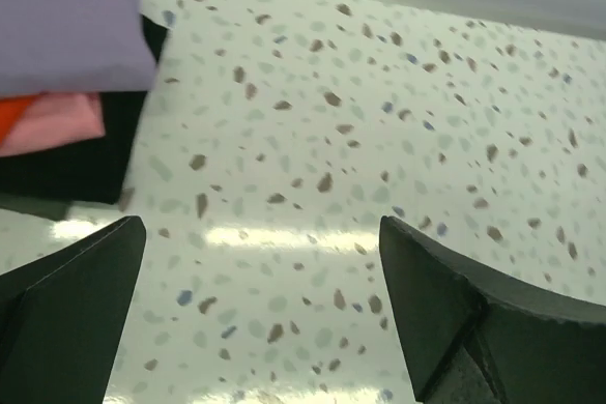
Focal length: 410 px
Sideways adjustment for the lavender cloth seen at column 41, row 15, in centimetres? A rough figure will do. Left 19 centimetres.
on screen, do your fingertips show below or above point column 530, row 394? Above.
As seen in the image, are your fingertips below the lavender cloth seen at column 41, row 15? Yes.
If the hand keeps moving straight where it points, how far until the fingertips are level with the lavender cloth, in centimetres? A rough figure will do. 23 centimetres.
